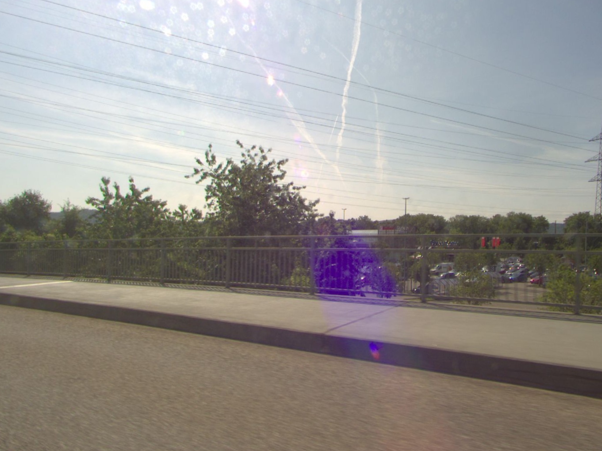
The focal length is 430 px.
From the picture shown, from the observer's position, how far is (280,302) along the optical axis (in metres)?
8.40

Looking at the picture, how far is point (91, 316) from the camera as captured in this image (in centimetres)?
858

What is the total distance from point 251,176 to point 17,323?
11.7 meters

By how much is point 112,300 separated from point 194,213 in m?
22.6

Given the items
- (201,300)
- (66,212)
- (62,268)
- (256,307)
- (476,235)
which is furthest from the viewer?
(66,212)

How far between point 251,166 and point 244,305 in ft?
37.0

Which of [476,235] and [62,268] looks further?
[62,268]

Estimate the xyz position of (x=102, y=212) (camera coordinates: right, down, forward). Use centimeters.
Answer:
(-1004, -64, 2275)

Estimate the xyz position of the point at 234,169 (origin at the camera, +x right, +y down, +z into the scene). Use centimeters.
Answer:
(-277, -225, 1851)

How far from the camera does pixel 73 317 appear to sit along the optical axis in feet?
28.0

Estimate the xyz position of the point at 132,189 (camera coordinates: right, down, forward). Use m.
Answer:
(-7.95, -1.65, 21.17)

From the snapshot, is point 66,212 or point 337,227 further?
point 66,212

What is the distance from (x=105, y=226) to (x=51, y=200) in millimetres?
5072

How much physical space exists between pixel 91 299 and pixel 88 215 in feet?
53.1

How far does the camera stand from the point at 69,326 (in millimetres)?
7724

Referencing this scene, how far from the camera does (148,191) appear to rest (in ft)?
71.5

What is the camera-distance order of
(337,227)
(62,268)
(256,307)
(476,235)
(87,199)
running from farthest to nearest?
1. (87,199)
2. (337,227)
3. (62,268)
4. (256,307)
5. (476,235)

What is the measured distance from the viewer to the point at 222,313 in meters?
7.25

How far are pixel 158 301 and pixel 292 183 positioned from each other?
1552 cm

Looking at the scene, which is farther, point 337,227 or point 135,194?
point 135,194

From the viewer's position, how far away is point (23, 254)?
55.7 ft

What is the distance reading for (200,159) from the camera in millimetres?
22647

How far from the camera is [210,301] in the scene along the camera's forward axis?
8661 millimetres
